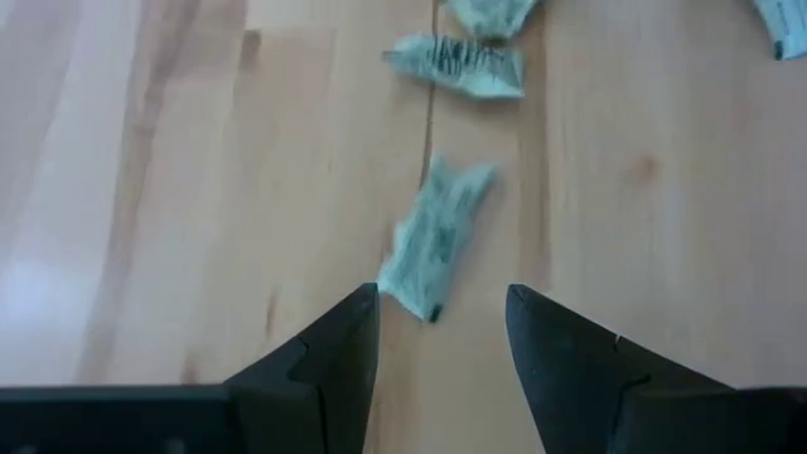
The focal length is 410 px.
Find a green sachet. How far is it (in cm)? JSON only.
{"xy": [433, 233], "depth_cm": 13.7}
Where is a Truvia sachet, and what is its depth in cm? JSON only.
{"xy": [474, 68], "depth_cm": 15.1}
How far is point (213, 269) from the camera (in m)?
0.157
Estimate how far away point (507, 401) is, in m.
0.131
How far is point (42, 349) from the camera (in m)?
0.158
